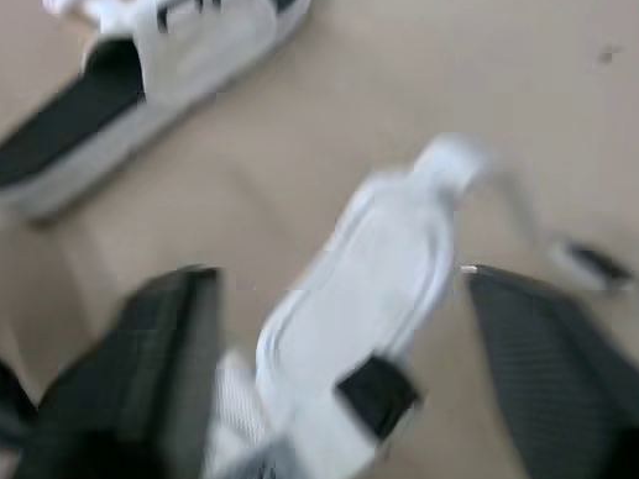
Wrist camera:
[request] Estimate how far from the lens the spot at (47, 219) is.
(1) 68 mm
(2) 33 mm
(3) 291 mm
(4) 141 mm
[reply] 3
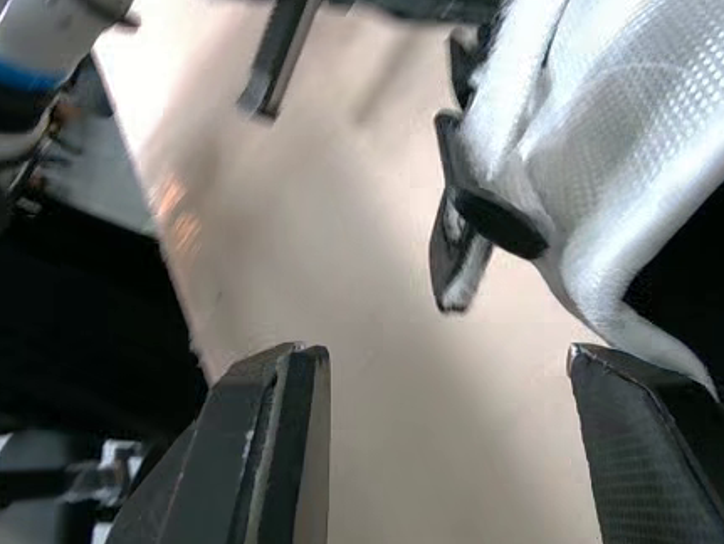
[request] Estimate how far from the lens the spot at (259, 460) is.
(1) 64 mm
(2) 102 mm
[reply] 1
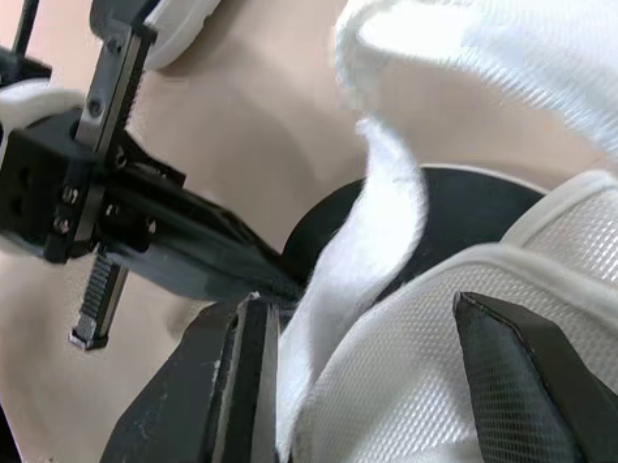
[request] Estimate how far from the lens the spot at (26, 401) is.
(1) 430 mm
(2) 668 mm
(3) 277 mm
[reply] 3
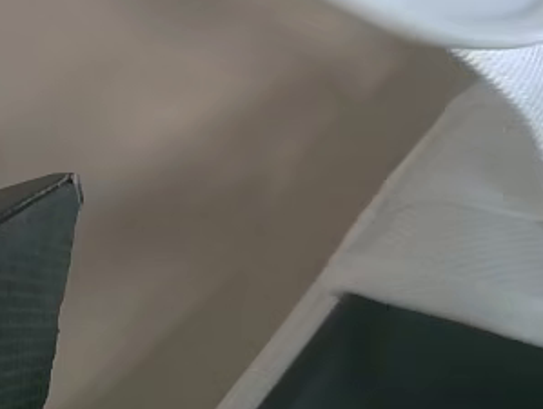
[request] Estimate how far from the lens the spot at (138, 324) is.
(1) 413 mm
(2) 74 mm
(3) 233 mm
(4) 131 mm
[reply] 4
